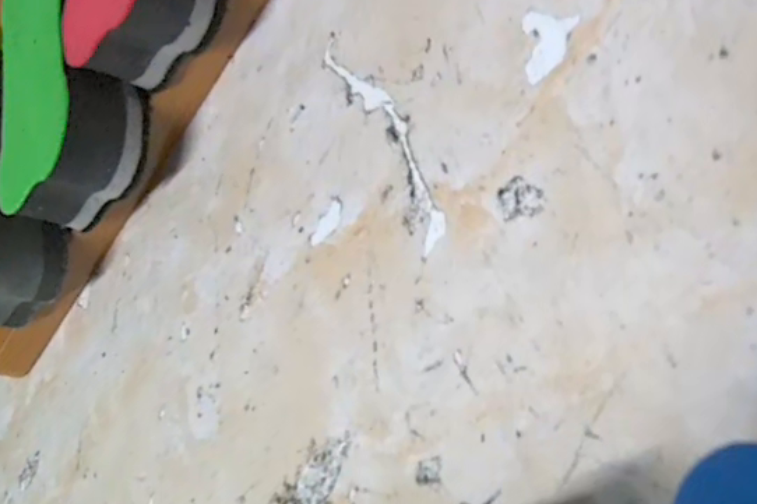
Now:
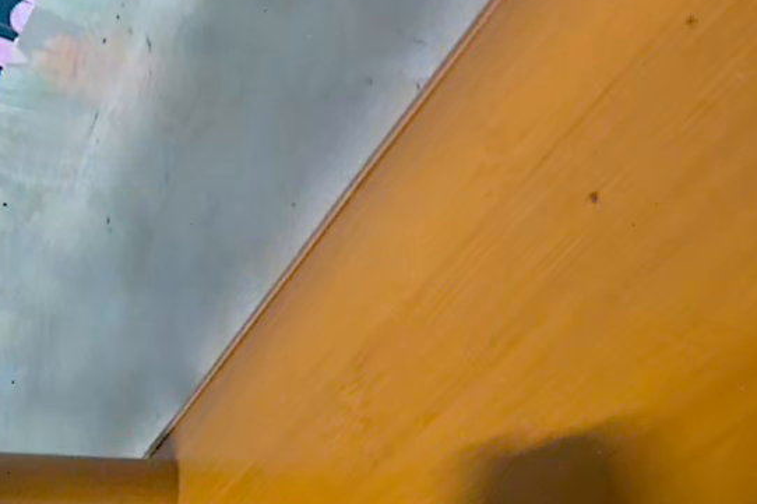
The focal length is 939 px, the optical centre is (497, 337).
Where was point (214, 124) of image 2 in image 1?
out of view
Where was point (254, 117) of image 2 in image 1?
out of view
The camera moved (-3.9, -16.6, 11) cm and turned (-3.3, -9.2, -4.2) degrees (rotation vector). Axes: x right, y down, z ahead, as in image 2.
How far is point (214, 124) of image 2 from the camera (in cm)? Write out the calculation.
In image 1: out of view, so can't triangulate
Depth: about 26.6 cm
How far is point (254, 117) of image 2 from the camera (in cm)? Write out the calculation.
In image 1: out of view, so can't triangulate
Depth: about 24.3 cm
